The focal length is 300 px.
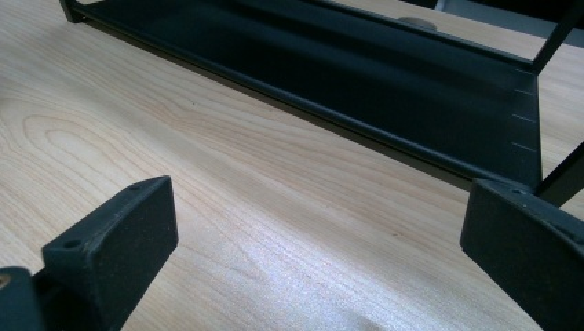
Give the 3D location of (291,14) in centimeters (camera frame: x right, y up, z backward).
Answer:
(-0.1, 12.0, -23.8)

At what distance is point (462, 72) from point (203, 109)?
0.545 feet

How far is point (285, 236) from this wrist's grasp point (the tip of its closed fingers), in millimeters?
24

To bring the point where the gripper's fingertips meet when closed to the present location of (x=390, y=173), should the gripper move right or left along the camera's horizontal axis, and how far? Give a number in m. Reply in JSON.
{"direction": "right", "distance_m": 0.038}

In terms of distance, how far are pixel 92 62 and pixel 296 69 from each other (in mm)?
126

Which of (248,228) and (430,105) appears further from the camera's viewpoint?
(430,105)

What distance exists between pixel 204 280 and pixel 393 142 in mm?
102

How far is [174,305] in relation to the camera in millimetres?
94

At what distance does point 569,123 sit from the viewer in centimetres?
18.3

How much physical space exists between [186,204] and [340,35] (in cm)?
16.7

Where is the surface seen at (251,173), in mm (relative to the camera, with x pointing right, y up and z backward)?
(-18, -3, -136)

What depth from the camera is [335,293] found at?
10.2cm

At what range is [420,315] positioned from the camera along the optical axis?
99mm

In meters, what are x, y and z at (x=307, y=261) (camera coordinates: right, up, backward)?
(0.006, -0.035, -0.109)

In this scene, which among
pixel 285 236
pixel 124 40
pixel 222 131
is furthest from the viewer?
pixel 124 40

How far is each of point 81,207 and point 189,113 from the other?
0.220ft

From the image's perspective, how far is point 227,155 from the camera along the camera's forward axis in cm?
14.2

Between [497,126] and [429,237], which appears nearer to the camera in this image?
[429,237]

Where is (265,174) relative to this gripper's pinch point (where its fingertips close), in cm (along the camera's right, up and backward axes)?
(-2.1, 0.2, -2.4)

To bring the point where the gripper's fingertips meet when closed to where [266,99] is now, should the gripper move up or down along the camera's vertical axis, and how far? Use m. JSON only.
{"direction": "up", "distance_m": 0.044}

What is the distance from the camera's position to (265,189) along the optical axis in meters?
0.130

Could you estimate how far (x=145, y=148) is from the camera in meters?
0.140

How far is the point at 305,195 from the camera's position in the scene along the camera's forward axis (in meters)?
0.130

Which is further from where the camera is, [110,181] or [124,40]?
[124,40]

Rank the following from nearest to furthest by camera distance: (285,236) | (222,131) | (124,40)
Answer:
(285,236) < (222,131) < (124,40)

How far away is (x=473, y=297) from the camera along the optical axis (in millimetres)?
104

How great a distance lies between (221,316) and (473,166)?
12.0 cm
